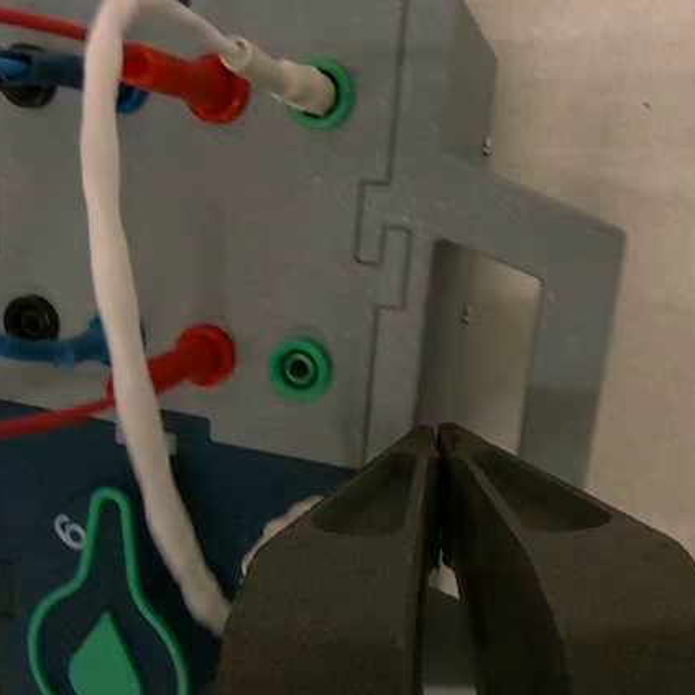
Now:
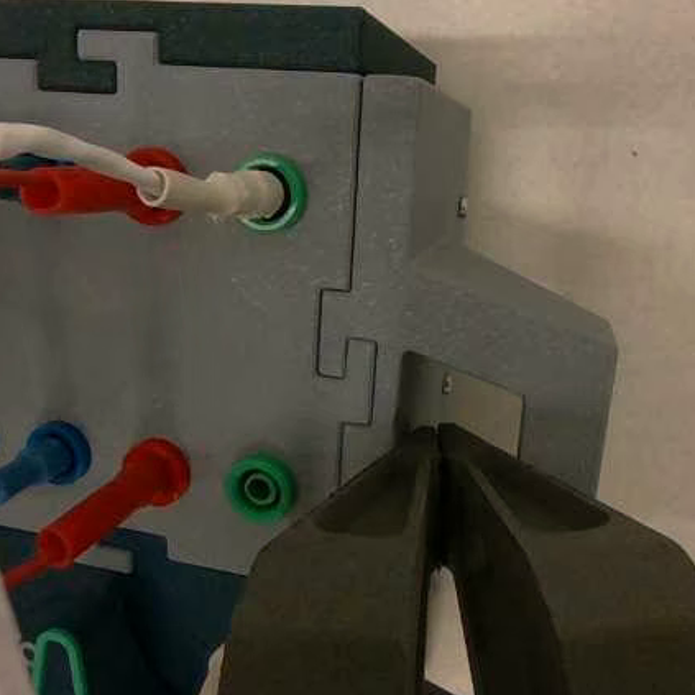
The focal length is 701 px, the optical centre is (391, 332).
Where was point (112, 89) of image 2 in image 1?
[185, 2]
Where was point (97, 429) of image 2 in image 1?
[153, 315]
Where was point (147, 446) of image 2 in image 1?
[198, 328]
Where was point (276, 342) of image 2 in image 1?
[320, 231]
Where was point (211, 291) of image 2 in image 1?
[263, 185]
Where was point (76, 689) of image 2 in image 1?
[126, 544]
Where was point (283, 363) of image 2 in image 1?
[325, 251]
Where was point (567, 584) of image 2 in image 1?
on the gripper
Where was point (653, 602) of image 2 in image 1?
on the gripper
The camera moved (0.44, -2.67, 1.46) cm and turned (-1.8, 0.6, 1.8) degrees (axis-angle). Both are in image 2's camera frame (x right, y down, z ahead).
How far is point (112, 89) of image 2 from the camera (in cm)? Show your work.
In image 1: (185, 2)
Lens distortion: small
Corrected for the turn = (185, 2) rotated by (1.8, -0.6, -1.8) degrees = (163, -20)
Disparity in y = -20 - 89 = -109 px
Pixels from centre = -20 - 332 = -352 px
Depth = (focal length * move down - pixels from centre * move ahead) / disparity = (701 * (-2.67) - (-352) * 1.46) / (-109) = (-1871.67 - (-513.92)) / (-109) = -1357.75 / (-109) = 12.5 cm
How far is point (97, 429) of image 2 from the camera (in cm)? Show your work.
In image 1: (153, 315)
Lens distortion: small
Corrected for the turn = (153, 315) rotated by (1.8, -0.6, -1.8) degrees = (144, 300)
Disparity in y = 300 - 429 = -129 px
Pixels from centre = 300 - 332 = -32 px
Depth = (focal length * move down - pixels from centre * move ahead) / disparity = (701 * (-2.67) - (-32) * 1.46) / (-129) = (-1871.67 - (-46.72)) / (-129) = -1824.95 / (-129) = 14.1 cm
